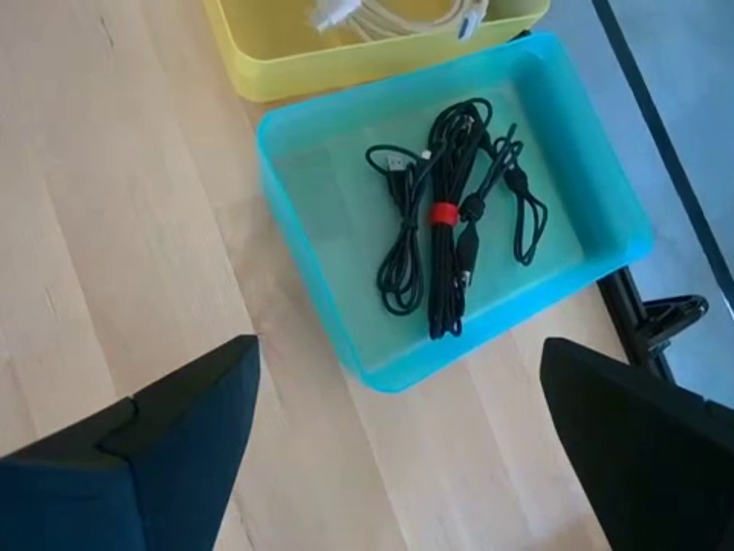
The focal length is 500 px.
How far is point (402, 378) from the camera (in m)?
0.328
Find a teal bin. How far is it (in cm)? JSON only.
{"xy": [335, 213], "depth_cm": 36.7}
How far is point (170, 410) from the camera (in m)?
0.069
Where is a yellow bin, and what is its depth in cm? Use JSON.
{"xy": [288, 60], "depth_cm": 30.9}
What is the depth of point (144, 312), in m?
0.319
